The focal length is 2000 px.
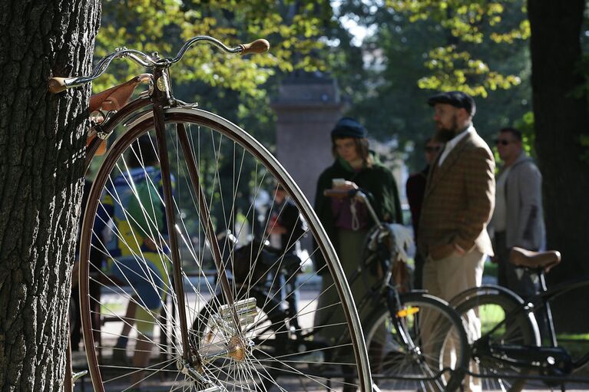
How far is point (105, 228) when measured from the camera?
46.1 feet

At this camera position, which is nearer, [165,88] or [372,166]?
[165,88]

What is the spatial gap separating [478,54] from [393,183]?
169ft

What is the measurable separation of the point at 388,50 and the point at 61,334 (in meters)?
63.7

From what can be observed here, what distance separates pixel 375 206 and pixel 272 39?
33682mm

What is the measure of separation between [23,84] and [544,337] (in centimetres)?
739

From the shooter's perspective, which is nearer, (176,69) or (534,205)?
(534,205)

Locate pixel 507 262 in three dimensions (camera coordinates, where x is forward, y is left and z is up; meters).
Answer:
(17.86, -1.90, -0.60)

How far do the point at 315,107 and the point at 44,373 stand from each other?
99.2 feet

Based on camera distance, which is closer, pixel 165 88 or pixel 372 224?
pixel 165 88

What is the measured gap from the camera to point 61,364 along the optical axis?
6.35 m

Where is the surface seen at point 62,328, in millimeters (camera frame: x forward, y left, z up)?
(6320, 732, -419)

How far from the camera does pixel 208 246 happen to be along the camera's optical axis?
21.5 feet

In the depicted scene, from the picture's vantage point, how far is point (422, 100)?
228 feet

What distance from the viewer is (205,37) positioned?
19.5 feet

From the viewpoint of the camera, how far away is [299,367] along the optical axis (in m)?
14.4

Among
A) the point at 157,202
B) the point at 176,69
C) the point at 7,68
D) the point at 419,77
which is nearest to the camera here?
the point at 7,68

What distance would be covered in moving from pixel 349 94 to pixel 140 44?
49493mm

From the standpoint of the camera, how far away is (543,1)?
21.0 meters

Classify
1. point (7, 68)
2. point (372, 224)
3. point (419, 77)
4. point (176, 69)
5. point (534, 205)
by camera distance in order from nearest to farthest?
point (7, 68), point (372, 224), point (534, 205), point (176, 69), point (419, 77)

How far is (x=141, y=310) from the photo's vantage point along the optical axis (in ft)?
44.3

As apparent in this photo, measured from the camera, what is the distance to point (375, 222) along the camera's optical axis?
13.8 metres

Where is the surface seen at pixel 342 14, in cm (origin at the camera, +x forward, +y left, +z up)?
(7050, -168, 641)
